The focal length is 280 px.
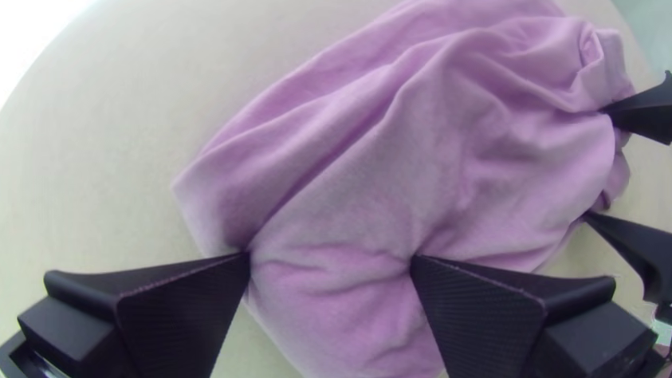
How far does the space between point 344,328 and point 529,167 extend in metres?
0.107

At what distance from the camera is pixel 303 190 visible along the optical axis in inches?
3.65

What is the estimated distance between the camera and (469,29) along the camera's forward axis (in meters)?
0.100

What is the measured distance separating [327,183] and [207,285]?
5.0 cm

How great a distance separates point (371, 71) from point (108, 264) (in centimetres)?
14.8

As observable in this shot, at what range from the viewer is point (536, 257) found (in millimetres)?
100

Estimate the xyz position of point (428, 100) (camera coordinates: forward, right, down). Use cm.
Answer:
(9.4, 3.4, -3.3)

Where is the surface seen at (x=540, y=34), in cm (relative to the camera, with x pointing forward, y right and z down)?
(11.0, 12.2, -9.2)

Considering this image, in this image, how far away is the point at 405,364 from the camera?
3.72 inches

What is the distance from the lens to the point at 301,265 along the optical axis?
92 mm

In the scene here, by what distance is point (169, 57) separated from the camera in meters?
0.103

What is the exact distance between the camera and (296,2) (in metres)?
0.109

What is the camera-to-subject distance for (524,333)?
0.043 meters

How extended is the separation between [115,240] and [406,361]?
14.0 cm

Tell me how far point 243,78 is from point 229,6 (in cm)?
4.6

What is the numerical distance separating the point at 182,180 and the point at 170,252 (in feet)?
0.106

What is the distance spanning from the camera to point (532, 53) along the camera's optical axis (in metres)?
0.107

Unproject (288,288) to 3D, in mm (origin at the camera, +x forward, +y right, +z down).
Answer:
(93, -17, 35)
